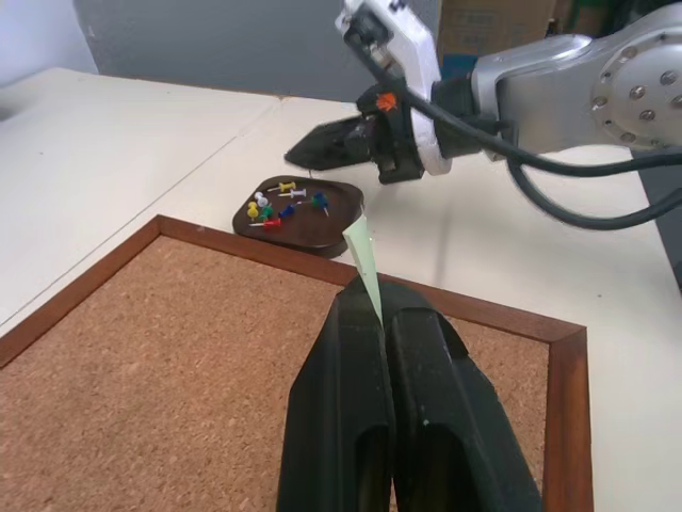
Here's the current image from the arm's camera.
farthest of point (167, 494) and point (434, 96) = point (434, 96)
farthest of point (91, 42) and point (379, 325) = point (91, 42)
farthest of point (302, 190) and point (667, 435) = point (302, 190)
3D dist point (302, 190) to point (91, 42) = 72cm
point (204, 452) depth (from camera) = 18cm
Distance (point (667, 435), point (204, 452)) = 21cm
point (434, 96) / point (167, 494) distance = 23cm
